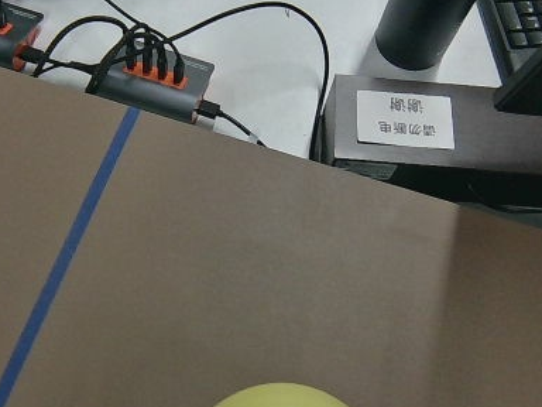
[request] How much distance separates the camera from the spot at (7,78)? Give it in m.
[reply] 0.485 m from the camera.
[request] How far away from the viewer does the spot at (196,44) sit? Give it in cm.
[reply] About 63.4 cm from the camera.
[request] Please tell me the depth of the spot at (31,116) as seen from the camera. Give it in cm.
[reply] 47.5 cm or so.
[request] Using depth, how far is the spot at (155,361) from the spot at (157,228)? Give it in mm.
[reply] Somewhere around 91 mm.
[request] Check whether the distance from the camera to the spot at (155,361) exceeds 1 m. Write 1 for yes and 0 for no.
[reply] 0
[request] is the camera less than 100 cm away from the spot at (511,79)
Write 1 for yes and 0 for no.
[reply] 1
